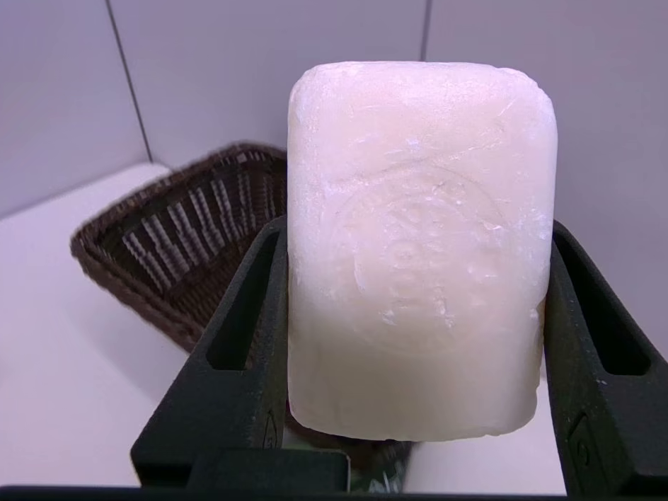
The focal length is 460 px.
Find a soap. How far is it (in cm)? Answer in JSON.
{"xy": [423, 139], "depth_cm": 10.3}
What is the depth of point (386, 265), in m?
0.107
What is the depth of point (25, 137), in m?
0.482
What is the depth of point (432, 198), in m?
0.105
